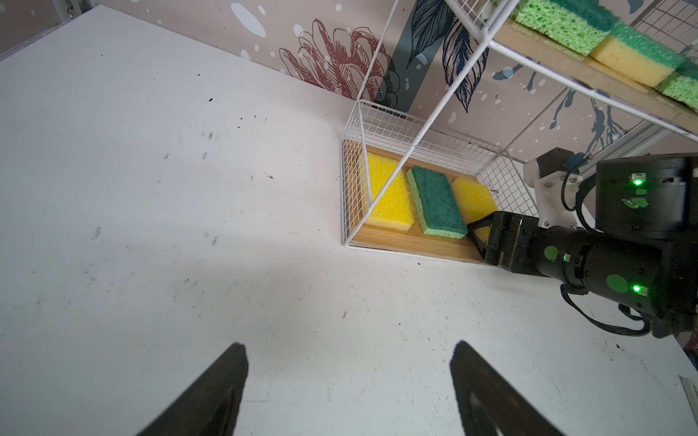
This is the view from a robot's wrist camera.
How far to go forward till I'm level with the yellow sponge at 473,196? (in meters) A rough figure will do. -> 0.33 m
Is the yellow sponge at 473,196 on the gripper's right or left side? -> right
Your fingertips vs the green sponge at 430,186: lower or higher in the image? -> lower
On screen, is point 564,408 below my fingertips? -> yes
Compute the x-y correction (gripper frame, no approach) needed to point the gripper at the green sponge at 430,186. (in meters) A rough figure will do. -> right: 0.14 m and down: 0.06 m
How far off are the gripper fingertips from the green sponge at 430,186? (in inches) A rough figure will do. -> 13 in
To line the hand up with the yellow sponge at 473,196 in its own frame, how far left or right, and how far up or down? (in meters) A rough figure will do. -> right: 0.23 m and down: 0.08 m
